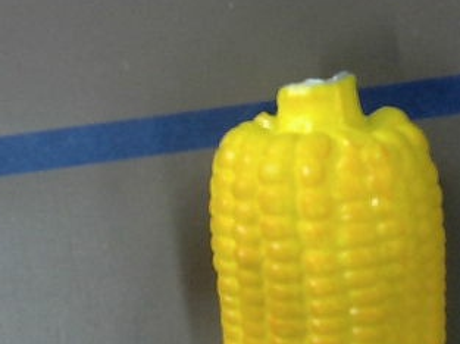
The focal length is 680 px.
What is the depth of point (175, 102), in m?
0.170
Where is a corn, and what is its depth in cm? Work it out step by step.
Location: (331, 284)
Edge pixels: (221, 315), (445, 308)
Apparent size = √((445 − 221)² + (315 − 308)²) = 224 px
Actual size ≈ 4.9 cm
Distance = focal length × actual size / apparent size = 680 × 4.9 / 224 = 14.9 cm
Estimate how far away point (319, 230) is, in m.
0.134
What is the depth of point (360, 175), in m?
0.134
